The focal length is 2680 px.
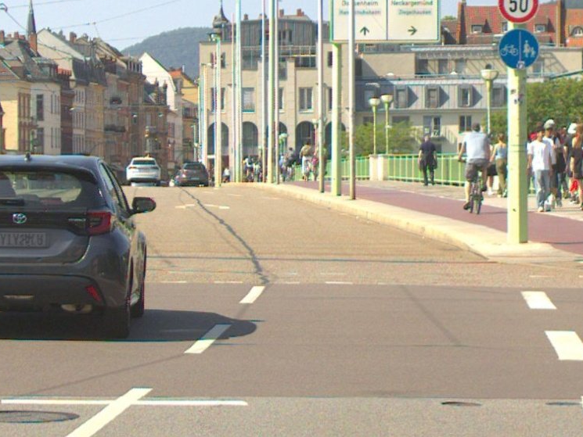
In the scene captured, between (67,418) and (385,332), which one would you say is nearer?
(67,418)

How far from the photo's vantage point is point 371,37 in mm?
74767

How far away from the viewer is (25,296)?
20749 mm

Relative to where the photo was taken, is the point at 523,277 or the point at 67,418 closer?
the point at 67,418

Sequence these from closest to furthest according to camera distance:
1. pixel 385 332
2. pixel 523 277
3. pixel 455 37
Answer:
pixel 385 332
pixel 523 277
pixel 455 37

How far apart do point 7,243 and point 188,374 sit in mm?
2940

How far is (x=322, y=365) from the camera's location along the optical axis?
63.2 ft

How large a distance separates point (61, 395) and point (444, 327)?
23.8ft

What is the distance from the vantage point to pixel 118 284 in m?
20.8

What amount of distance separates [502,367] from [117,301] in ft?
10.8

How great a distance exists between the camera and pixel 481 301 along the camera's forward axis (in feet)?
88.3

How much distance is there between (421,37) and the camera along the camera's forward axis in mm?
74684

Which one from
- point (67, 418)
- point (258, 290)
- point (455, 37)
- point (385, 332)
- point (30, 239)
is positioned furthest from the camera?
point (455, 37)

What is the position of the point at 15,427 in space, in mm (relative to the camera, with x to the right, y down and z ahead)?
(-1520, 1145, 14724)

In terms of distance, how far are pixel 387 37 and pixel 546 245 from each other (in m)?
36.8

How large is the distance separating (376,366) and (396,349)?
1.30 m

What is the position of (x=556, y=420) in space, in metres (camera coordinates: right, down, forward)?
(1.52, 1.16, 15.53)

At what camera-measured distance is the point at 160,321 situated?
23.2 metres

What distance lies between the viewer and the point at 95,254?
20804 millimetres

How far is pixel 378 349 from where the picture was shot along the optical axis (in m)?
20.5

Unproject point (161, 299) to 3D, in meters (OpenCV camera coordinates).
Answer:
(-1.26, 0.78, 25.87)

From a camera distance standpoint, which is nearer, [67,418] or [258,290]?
[67,418]

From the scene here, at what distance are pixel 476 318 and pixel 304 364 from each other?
5.48m
